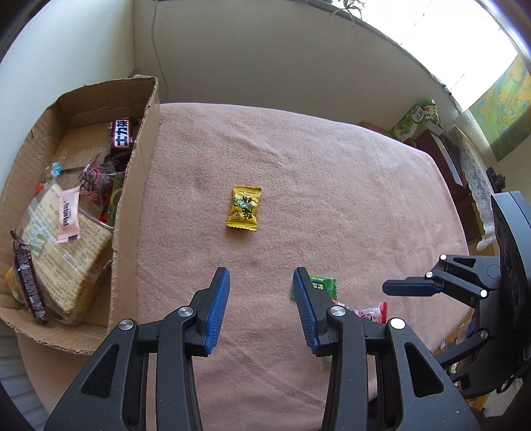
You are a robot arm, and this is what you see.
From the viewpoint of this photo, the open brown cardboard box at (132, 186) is 13.3 cm away.
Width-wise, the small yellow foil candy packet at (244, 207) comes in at 2.6 cm.
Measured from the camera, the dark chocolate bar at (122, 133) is 15.9 cm away.
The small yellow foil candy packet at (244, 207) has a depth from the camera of 19.2 cm.
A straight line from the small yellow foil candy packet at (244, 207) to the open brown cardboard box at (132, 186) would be 10.3 cm long.
